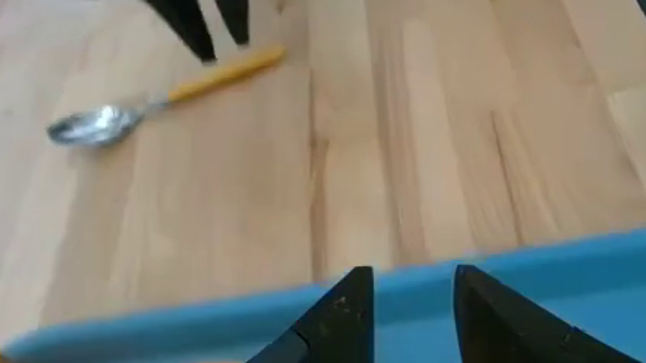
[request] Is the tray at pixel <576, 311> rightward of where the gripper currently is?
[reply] yes
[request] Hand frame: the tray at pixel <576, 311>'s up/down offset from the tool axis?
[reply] down by 2.8 in
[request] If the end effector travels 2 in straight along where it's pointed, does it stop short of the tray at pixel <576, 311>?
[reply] yes
